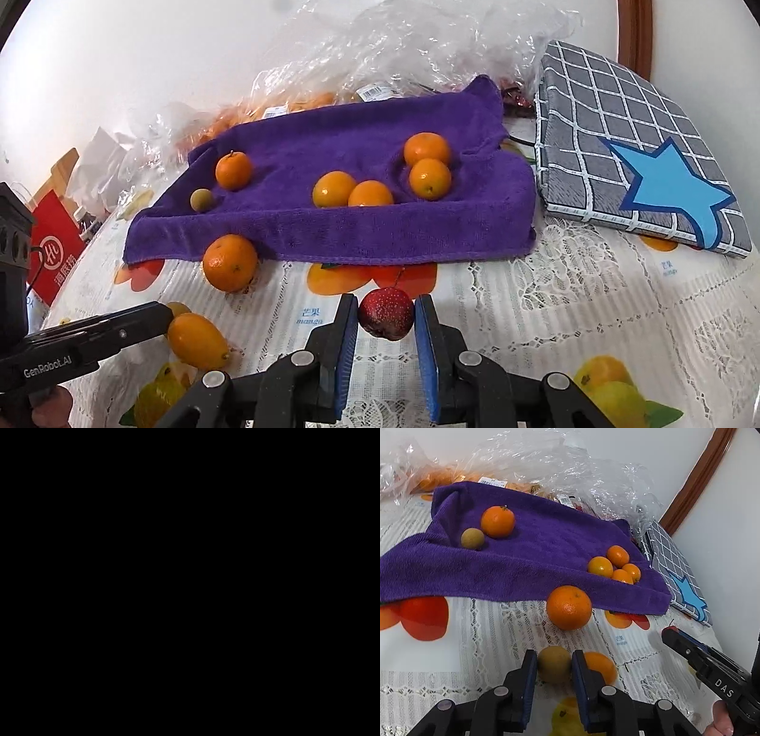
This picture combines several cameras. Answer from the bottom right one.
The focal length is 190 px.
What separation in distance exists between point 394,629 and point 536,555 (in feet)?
0.576

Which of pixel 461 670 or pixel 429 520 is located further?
pixel 429 520

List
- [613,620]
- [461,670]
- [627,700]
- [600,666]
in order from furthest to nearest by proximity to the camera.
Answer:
[613,620] > [600,666] > [461,670] > [627,700]

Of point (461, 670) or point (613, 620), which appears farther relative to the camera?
point (613, 620)

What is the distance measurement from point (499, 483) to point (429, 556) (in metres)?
0.264

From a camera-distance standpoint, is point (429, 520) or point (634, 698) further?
point (429, 520)

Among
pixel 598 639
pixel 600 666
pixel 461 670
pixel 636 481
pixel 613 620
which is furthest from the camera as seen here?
pixel 636 481

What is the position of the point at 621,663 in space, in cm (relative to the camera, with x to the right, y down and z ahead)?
(5.4, 8.0, 17.0)

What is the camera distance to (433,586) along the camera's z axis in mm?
120

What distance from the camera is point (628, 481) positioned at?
0.362 m

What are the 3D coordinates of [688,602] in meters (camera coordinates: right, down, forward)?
(0.260, 0.034, 0.352)

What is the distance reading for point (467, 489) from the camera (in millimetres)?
241

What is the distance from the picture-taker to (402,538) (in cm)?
14.5

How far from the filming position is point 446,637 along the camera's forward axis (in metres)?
0.107

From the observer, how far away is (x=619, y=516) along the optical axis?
0.424 metres

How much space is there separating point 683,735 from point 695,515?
0.783 metres

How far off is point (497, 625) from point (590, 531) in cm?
28.9

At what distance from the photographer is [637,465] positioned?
32.3 cm

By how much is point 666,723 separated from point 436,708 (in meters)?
0.095

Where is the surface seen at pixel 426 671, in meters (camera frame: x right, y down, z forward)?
(-0.091, 0.054, 0.083)

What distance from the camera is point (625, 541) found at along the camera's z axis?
0.378 metres

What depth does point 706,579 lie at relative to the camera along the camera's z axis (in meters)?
0.546

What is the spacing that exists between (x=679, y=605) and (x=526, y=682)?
0.349m
